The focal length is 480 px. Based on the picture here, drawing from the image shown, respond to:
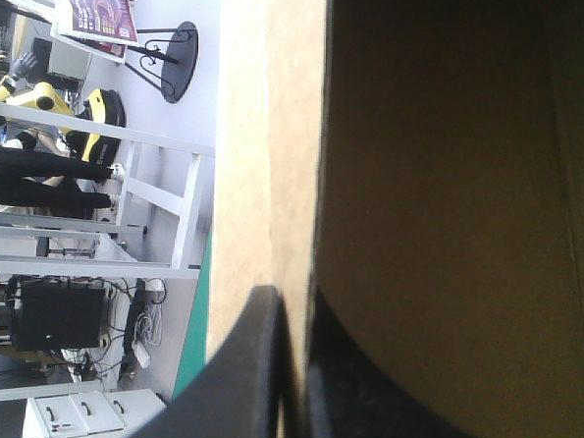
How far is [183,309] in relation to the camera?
93.05 inches

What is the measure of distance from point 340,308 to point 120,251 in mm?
2893

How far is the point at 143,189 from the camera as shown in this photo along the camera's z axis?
8.432 ft

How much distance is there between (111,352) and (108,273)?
1042 millimetres

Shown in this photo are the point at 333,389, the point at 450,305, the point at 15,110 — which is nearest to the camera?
the point at 333,389

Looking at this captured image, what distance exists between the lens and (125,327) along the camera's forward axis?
2.680m

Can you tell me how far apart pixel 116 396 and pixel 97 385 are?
449mm

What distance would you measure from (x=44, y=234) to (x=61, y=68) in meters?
1.969

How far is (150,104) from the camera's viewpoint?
308.6 centimetres

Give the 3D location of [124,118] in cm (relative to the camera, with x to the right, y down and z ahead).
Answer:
(-122.3, -73.5, 349.6)

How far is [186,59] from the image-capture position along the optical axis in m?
2.686

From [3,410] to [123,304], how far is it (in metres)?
1.029

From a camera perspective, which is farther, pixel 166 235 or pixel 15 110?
pixel 166 235

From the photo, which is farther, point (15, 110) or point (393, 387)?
point (15, 110)

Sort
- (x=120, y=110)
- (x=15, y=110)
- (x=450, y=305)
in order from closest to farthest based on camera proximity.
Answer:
(x=450, y=305) < (x=15, y=110) < (x=120, y=110)

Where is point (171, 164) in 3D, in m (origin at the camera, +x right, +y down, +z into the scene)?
(-0.679, -0.307, 2.706)

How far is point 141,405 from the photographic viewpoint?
225.7 cm

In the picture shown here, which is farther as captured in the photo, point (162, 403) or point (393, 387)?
point (162, 403)

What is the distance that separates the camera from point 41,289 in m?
2.452

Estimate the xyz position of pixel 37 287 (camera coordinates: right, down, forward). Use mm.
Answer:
(-1265, 338, 2439)

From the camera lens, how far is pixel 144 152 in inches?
122.11

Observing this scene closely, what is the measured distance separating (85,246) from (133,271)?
155.1 cm

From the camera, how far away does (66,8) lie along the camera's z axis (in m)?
2.769
